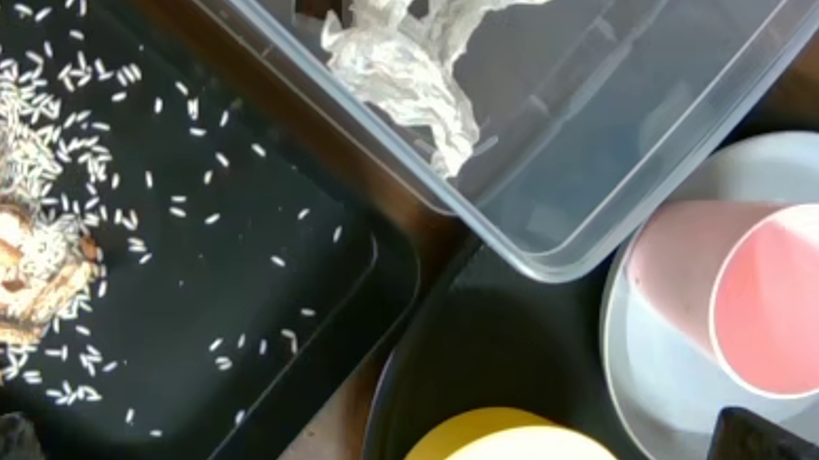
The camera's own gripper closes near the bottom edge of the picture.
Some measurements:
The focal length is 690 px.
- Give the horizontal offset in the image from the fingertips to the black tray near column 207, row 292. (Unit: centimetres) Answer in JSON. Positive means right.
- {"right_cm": -7.7}
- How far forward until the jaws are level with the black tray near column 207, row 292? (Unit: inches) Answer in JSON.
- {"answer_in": 7.3}
